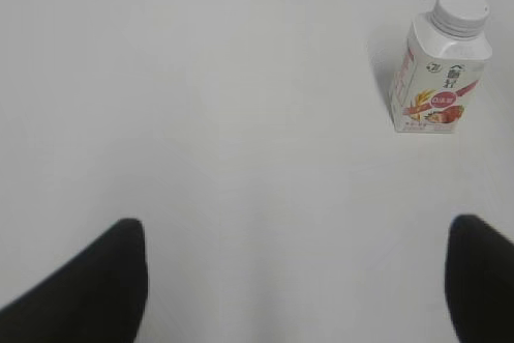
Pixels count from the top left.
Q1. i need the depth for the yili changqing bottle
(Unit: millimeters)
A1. Depth: 404 millimetres.

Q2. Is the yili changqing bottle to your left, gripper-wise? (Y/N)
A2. N

